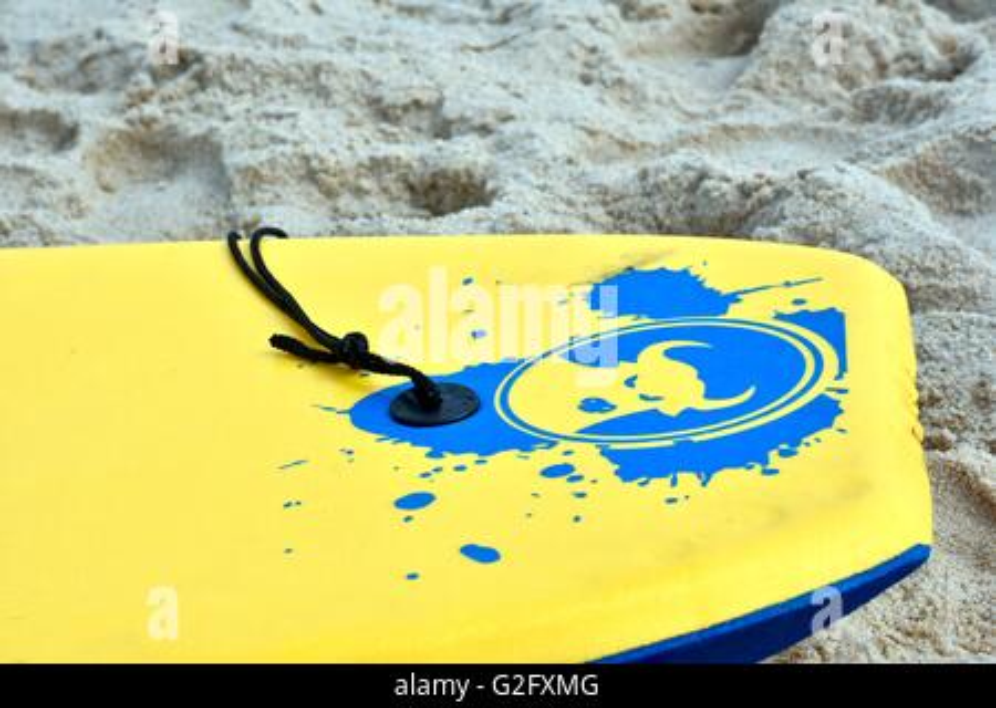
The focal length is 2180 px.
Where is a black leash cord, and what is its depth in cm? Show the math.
Location: (328, 341)
Endpoints: (229, 248), (430, 412)
Apparent span = √((430 − 229)² + (412 − 248)²) = 259 px
Actual span ≈ 14.0 cm
Distance = focal length × actual span / apparent span = 2180 × 14.0 / 259 = 117.8 cm
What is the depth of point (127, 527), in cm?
104.2
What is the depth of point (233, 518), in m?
1.038
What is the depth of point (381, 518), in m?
1.027
